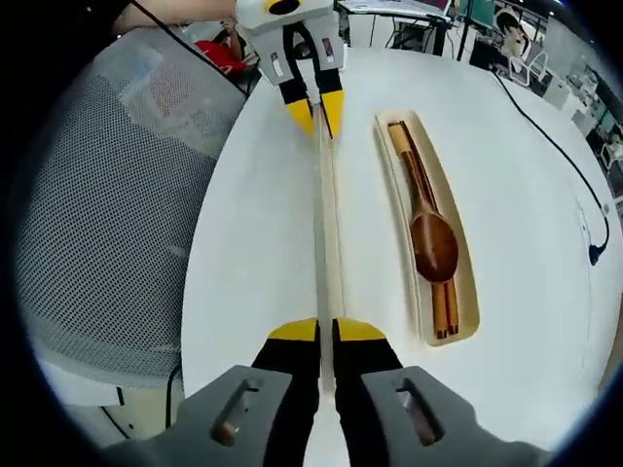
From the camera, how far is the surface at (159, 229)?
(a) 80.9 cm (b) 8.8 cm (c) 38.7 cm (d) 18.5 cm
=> (d)
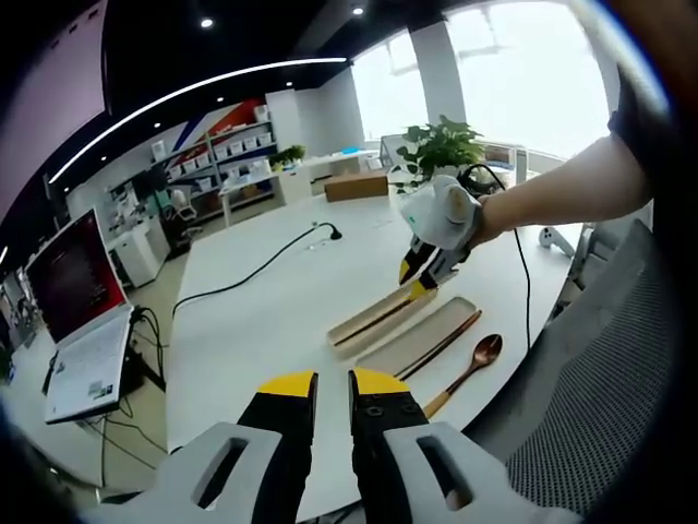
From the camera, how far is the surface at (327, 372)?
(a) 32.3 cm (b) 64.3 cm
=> (a)
